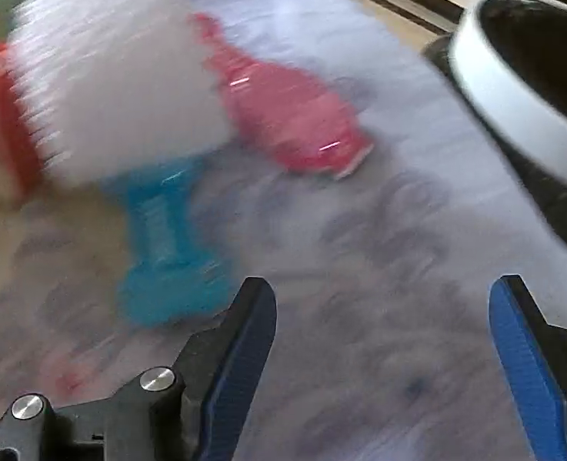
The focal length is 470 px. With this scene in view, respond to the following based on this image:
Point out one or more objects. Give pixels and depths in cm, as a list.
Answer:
- white-rimmed trash bin (561, 131): 19.2 cm
- grey tablecloth (375, 222): 16.8 cm
- blue handle (165, 231): 14.8 cm

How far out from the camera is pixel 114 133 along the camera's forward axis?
11.4 cm

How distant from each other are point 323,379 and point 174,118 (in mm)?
83

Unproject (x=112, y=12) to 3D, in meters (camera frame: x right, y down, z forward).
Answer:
(-0.049, -0.056, 0.114)

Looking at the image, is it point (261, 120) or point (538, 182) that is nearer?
point (261, 120)

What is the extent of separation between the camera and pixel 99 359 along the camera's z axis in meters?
0.128

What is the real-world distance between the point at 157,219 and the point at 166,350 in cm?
4.2

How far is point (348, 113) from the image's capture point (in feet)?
0.587

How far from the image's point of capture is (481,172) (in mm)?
187

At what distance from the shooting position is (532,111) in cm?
20.1

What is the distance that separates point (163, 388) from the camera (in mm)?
80

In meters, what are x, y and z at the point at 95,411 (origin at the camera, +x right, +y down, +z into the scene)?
(-0.037, 0.034, 0.081)

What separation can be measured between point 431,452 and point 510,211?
4.13 inches

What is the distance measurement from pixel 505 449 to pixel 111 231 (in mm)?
142

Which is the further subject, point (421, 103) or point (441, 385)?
point (421, 103)

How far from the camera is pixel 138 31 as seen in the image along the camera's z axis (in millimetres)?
113

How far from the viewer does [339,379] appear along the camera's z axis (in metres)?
0.136

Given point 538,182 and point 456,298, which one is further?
point 538,182
